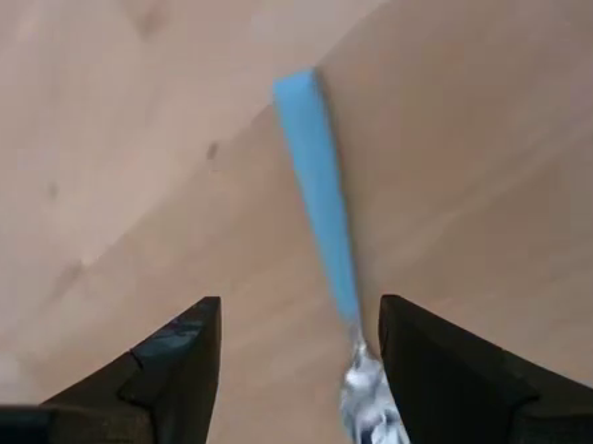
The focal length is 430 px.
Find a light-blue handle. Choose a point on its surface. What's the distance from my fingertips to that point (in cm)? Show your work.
Where the fingertips would meet: pixel (294, 318), depth ≈ 11.0 cm
Light-blue handle: pixel (299, 101), depth ≈ 14.2 cm
Forward = object depth - fingertip depth = 14.2 - 11.0 = 3.2 cm
Right of the fingertips ≈ 0.5 cm
Down from the fingertips ≈ -6.6 cm
Distance = sqrt(forward^2 + right^2 + down^2) = sqrt(3.2^2 + 0.5^2 + (-6.6)^2) = 7.4 cm
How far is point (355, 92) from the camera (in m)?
0.143
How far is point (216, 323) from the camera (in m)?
0.093
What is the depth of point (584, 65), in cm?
12.0
